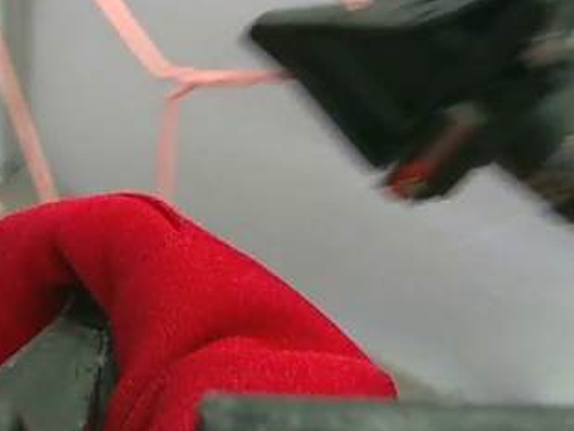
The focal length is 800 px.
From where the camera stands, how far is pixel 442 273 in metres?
0.919

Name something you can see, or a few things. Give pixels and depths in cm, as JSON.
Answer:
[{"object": "skirt", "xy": [179, 295], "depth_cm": 9.5}]

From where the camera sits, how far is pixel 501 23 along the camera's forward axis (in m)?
0.273

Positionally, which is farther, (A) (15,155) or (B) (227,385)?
(A) (15,155)

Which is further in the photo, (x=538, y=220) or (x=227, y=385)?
(x=538, y=220)

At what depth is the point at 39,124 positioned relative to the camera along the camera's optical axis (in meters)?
1.047

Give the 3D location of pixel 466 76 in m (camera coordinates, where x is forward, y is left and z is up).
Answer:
(0.287, -0.061, 0.049)

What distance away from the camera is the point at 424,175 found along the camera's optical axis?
31.1 cm

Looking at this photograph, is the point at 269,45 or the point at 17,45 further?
the point at 17,45

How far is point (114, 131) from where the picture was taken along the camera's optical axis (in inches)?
39.32

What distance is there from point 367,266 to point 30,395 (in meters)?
0.885

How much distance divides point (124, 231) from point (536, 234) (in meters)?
0.788

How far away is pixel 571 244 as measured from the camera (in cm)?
83.9

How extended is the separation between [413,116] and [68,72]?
0.757 meters

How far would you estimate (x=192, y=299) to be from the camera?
9.5 cm

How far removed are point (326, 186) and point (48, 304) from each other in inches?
31.69

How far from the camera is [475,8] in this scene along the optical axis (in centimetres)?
27.4

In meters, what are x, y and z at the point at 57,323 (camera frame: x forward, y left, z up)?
(0.099, 0.029, -0.014)
